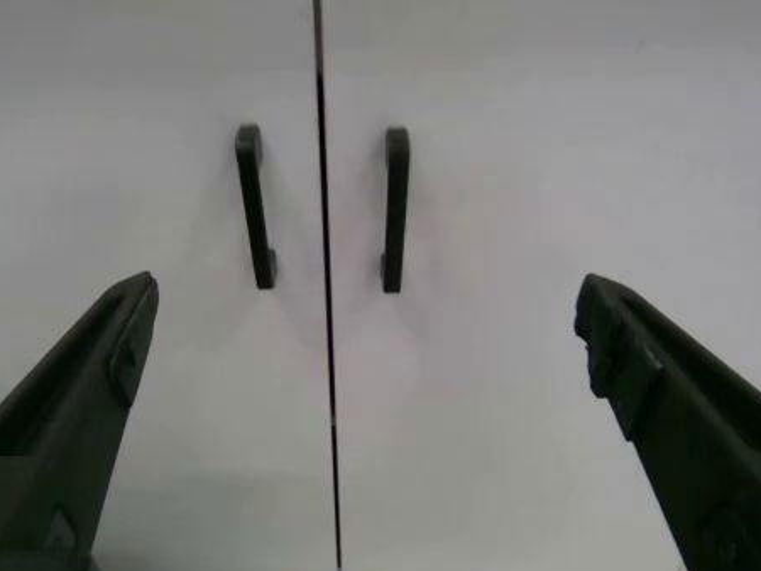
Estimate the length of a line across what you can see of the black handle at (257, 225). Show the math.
Real size ≈ 9.3 cm
Edge pixels: (245, 124), (265, 288)
Size in pixels = √((265 - 245)² + (288 - 124)²) = 165 px
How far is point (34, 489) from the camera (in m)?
0.07
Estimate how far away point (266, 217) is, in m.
0.31
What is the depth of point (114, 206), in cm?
31.8
